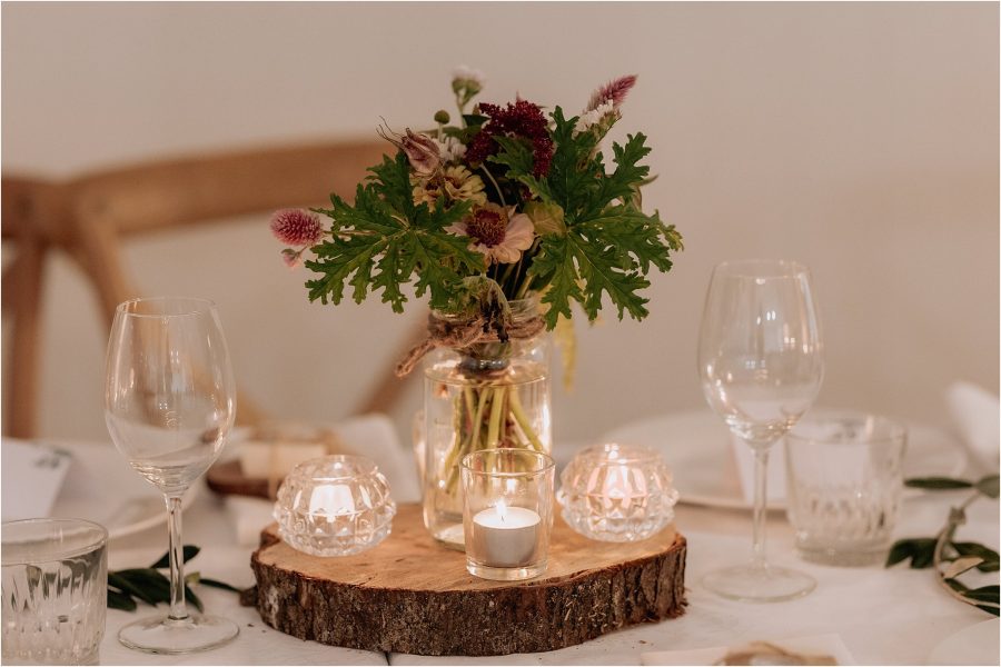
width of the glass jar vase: 8.8 centimetres.
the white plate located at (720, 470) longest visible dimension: 27.0 centimetres.
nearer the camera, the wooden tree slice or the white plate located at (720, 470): The wooden tree slice.
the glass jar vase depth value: 112.1 centimetres.
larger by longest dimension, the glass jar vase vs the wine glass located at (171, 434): The wine glass.
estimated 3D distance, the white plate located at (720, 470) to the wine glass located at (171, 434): 46.7 centimetres.
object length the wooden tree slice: 24.7 centimetres.
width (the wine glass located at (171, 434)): 6.7 centimetres.
